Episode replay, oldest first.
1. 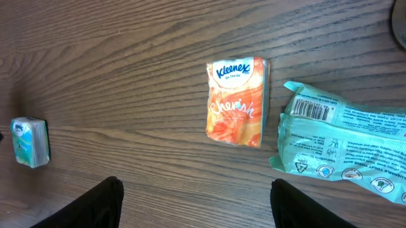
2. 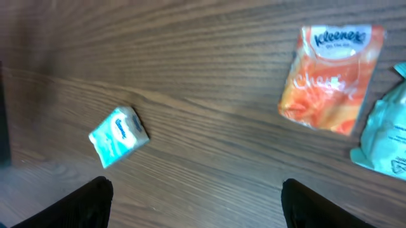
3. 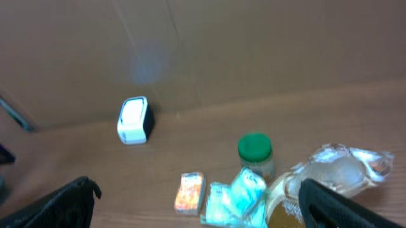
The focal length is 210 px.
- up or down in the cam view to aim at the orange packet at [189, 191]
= down
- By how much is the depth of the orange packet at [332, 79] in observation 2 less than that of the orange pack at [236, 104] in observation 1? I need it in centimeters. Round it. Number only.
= 3
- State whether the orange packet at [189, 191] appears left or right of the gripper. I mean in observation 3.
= left
